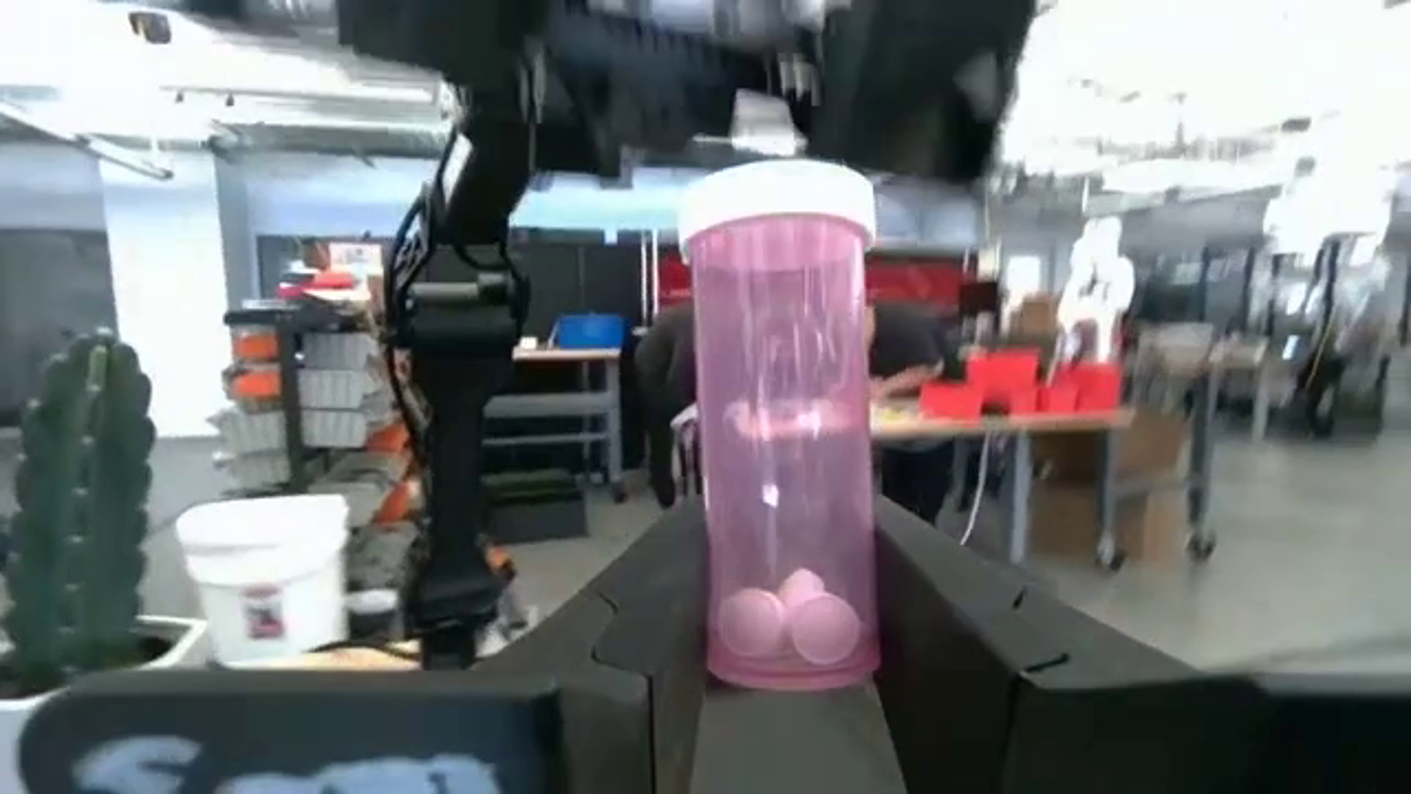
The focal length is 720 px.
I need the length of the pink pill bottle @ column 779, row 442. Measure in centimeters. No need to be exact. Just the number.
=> 7
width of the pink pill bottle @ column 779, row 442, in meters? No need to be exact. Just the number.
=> 0.02
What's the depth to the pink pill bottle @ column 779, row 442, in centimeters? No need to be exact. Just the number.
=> 9
